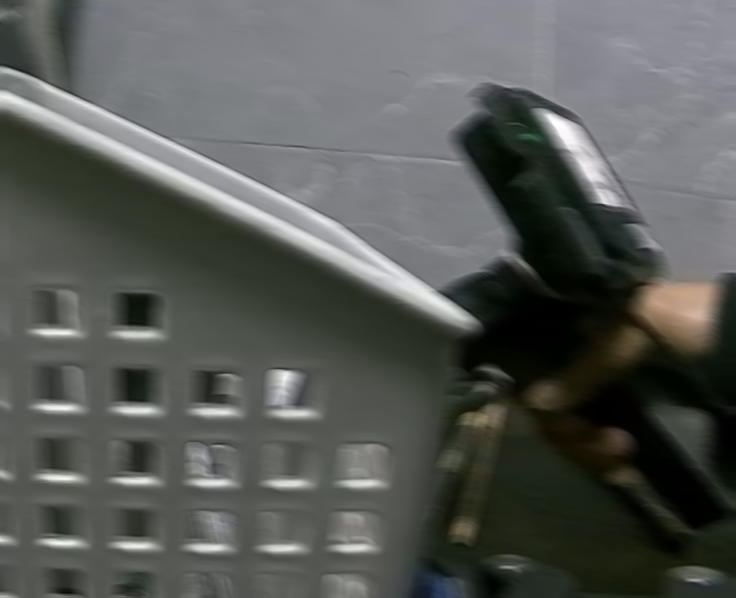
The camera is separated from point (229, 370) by 3.9 inches.
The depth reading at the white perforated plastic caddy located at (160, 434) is 3.9 inches.
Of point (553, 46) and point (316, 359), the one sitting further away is point (553, 46).
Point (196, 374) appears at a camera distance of 3.9 inches.
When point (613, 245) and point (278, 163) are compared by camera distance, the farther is point (278, 163).
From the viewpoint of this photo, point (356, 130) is 24.4 inches away.
